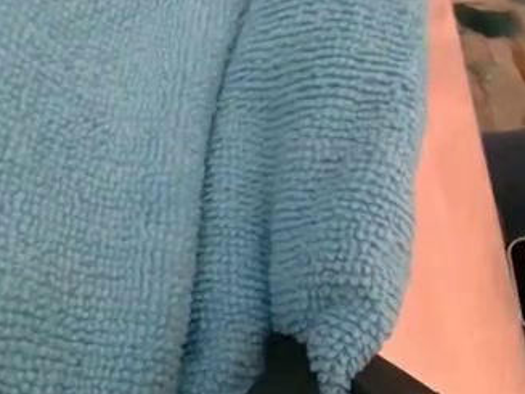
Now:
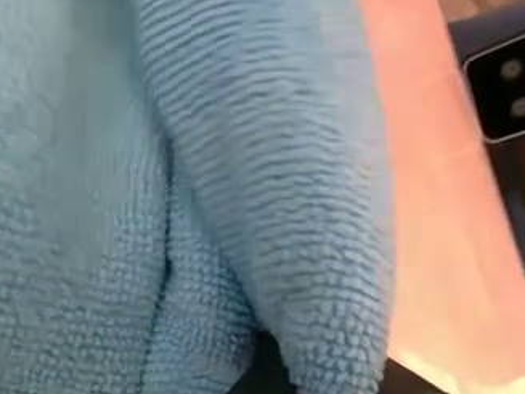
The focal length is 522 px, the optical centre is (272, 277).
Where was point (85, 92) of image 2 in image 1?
[60, 260]
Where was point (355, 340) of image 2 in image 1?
moved
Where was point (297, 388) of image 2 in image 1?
on the gripper
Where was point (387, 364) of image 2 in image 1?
on the gripper
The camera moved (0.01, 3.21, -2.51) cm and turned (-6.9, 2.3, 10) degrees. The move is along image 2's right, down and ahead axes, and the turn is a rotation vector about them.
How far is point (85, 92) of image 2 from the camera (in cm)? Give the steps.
Match in image 1: (60, 260)
Lens distortion: small
Corrected for the turn = (60, 260) rotated by (6.9, -2.3, -10) degrees = (28, 236)
Disparity in y = 236 - 92 = 144 px
Pixels from centre = 236 - 277 = -41 px
Depth = (focal length × move down - pixels from centre × move ahead) / disparity = (522 × 3.21 - (-41) × (-2.51)) / 144 = (1675.62 - 102.91) / 144 = 1572.71 / 144 = 10.9 cm
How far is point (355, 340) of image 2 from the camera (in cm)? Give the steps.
Match in image 1: it moved, so can't triangulate
Depth by eye ≈ 8.1 cm
